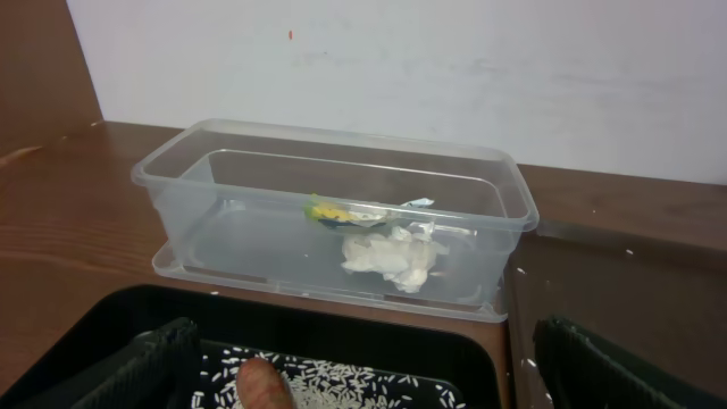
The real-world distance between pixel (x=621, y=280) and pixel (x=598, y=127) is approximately 290mm.
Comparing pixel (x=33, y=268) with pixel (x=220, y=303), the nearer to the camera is pixel (x=220, y=303).
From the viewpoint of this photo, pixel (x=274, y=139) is 398mm away.
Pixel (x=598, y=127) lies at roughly 560mm from the camera.
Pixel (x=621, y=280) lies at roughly 367mm from the camera.
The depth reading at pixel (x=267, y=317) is 264mm.
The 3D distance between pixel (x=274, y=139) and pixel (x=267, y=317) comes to 204mm.
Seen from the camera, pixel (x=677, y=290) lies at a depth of 360mm.
